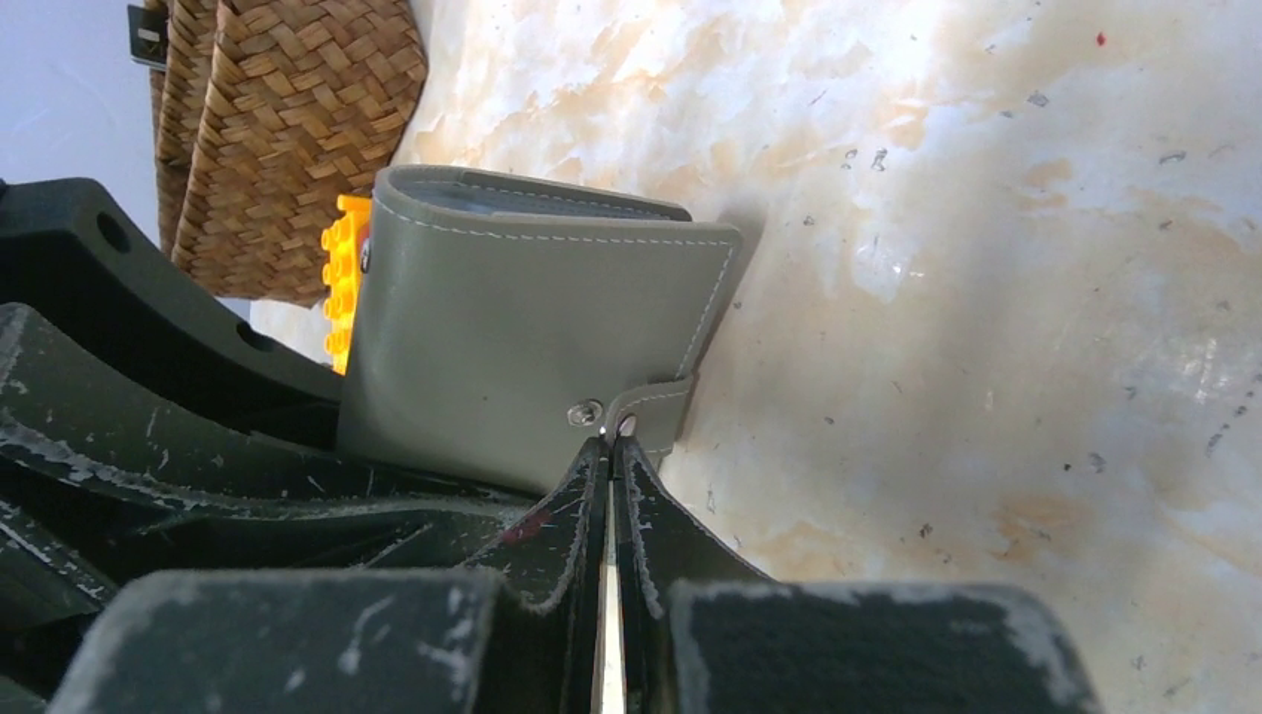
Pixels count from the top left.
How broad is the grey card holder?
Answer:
0.075 meters
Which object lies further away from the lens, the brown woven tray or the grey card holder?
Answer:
The brown woven tray
